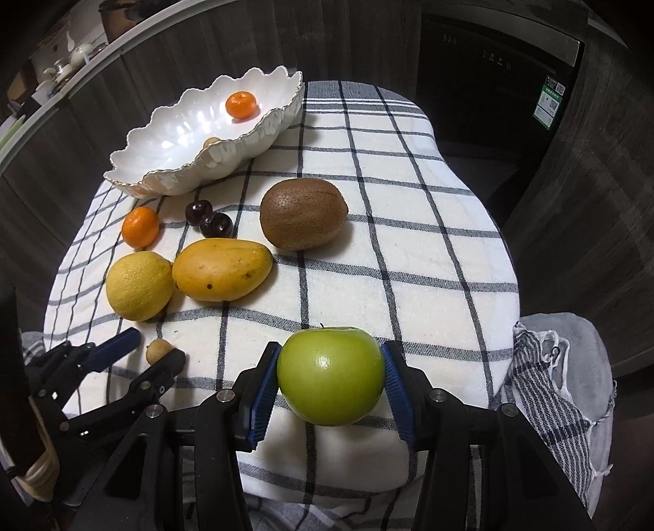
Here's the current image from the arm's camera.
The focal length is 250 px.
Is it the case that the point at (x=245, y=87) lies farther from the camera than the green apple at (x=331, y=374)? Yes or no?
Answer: Yes.
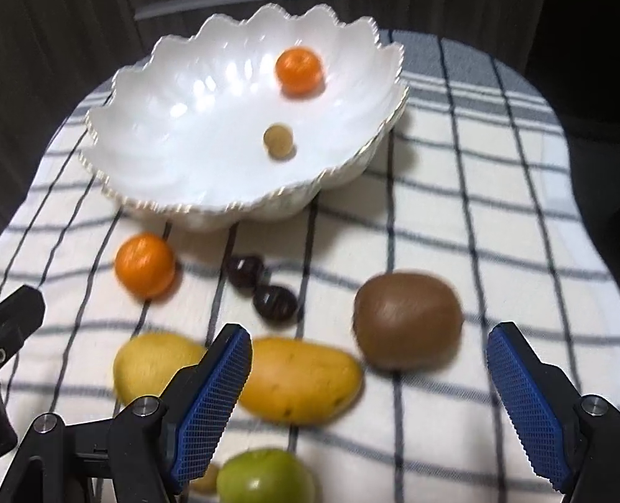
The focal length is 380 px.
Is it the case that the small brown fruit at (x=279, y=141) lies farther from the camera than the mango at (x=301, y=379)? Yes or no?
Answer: Yes.
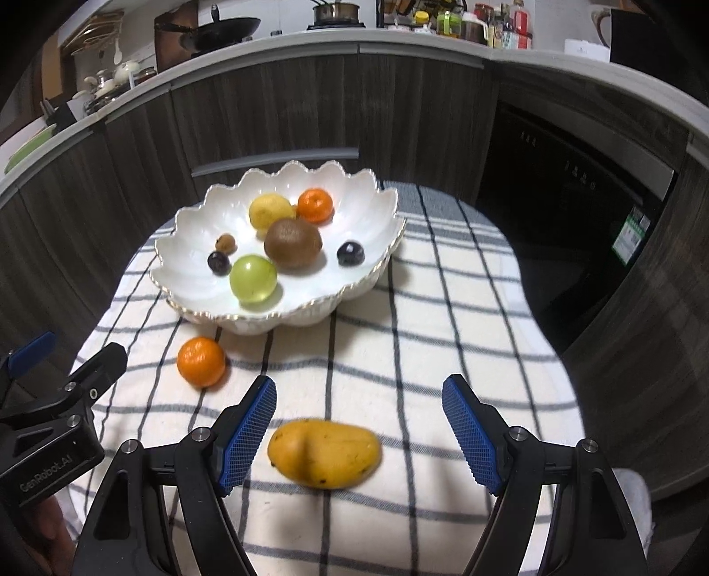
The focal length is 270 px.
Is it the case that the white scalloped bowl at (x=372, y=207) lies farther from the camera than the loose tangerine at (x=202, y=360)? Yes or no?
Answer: Yes.
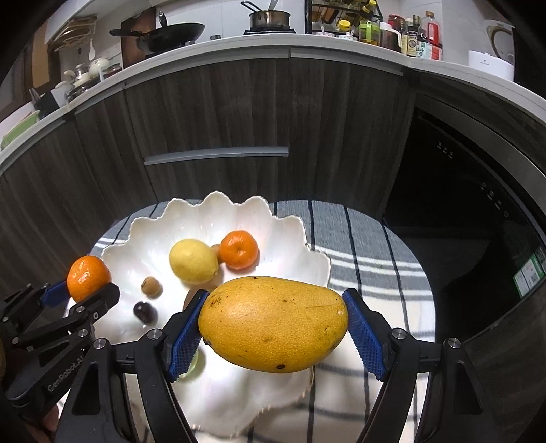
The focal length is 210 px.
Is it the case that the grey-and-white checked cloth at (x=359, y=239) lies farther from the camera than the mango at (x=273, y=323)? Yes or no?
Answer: Yes.
